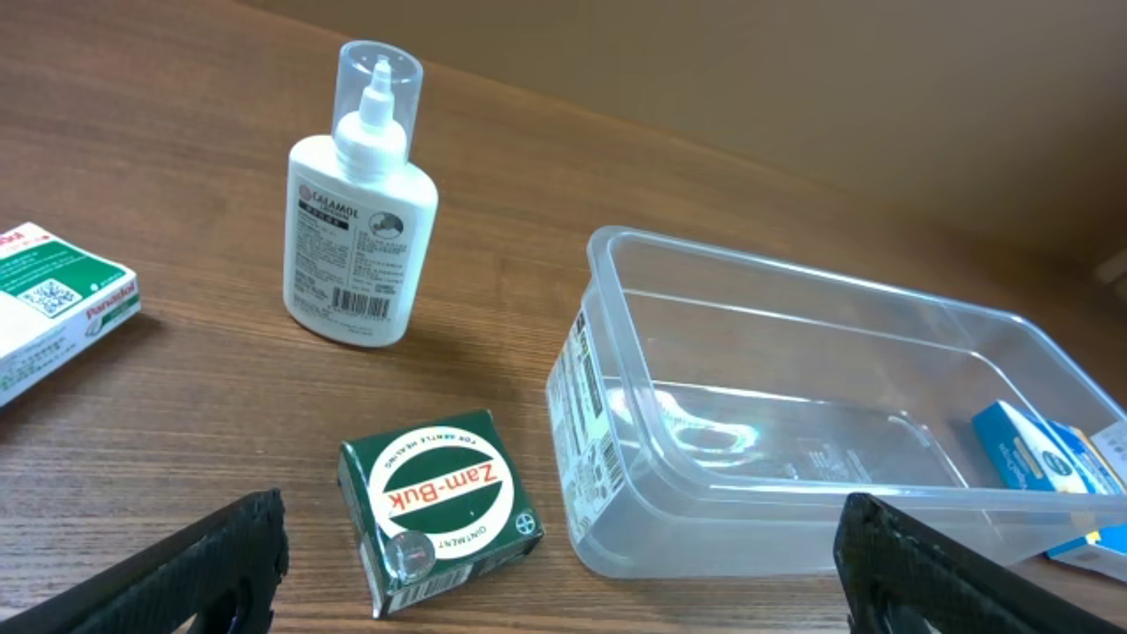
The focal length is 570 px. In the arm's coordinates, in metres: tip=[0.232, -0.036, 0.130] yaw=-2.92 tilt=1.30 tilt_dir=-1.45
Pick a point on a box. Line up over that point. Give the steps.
Box: at (448, 525)
Where the gripper would land: below the picture
Gap right in the picture ≈ -0.002 m
Gap up in the picture ≈ 0.056 m
Picture right, in the arm's axes = (cos(yaw), sin(yaw)) = (cos(-2.92), sin(-2.92)) = (-0.976, -0.220)
Picture up, in the arm's axes = (-sin(yaw), cos(yaw)) = (0.220, -0.976)
Move = gap right × picture right + gap up × picture up = -0.002 × (-0.976, -0.220) + 0.056 × (0.220, -0.976) = (0.014, -0.054) m
Goal = tip + move = (0.232, -0.036) + (0.014, -0.054) = (0.246, -0.090) m
Length of the move = √(0.014² + (-0.054)²) = 0.056 m
Lined up before moving (within 0.02 m)? 0.056 ≥ 0.02, so no
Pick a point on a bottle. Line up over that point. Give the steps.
Bottle: at (361, 196)
Where the gripper would land: below the picture
Gap right in the picture ≈ -0.065 m
Gap up in the picture ≈ 0.150 m
Picture right, in the arm's axes = (cos(yaw), sin(yaw)) = (cos(-2.92), sin(-2.92)) = (-0.976, -0.220)
Picture up, in the arm's axes = (-sin(yaw), cos(yaw)) = (0.220, -0.976)
Move = gap right × picture right + gap up × picture up = -0.065 × (-0.976, -0.220) + 0.150 × (0.220, -0.976) = (0.096, -0.132) m
Goal = tip + move = (0.232, -0.036) + (0.096, -0.132) = (0.328, -0.168) m
Length of the move = √(0.096² + (-0.132)²) = 0.163 m
Lined up before moving (within 0.02 m)? 0.163 ≥ 0.02, so no
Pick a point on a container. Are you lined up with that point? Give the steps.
Container: at (772, 386)
Where the gripper would land: below the picture
Gap right in the picture ≈ 0.189 m
Gap up in the picture ≈ 0.190 m
Picture right, in the arm's axes = (cos(yaw), sin(yaw)) = (cos(-2.92), sin(-2.92)) = (-0.976, -0.220)
Picture up, in the arm's axes = (-sin(yaw), cos(yaw)) = (0.220, -0.976)
Move = gap right × picture right + gap up × picture up = 0.189 × (-0.976, -0.220) + 0.190 × (0.220, -0.976) = (-0.143, -0.227) m
Goal = tip + move = (0.232, -0.036) + (-0.143, -0.227) = (0.089, -0.263) m
Length of the move = √((-0.143)² + (-0.227)²) = 0.268 m
Lined up (within 0.02 m)? 0.268 ≥ 0.02, so no
